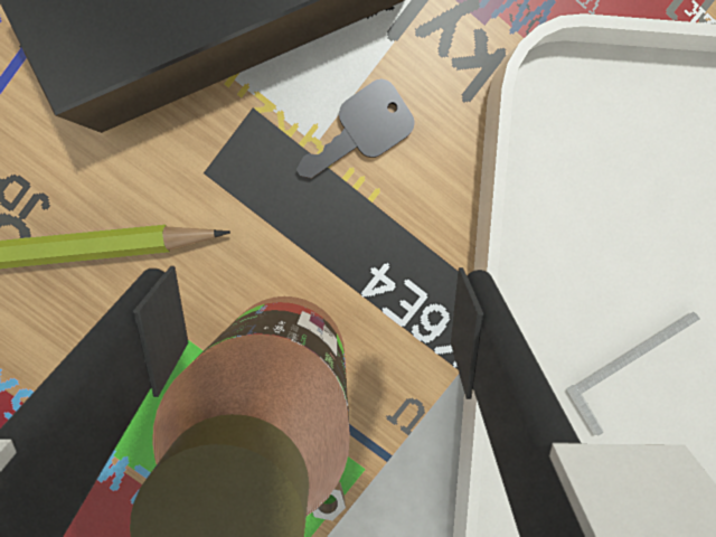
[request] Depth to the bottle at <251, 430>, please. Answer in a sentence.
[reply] It's about 9.0 centimeters away.
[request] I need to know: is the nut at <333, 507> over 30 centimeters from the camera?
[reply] No
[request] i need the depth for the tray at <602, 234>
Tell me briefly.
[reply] Somewhere near 19.0 centimeters.
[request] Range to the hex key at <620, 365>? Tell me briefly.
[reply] Approximately 19.2 centimeters.
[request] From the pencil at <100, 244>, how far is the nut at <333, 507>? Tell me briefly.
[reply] roughly 13.6 centimeters
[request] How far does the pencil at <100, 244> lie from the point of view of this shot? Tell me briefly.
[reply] 17.6 centimeters or so.
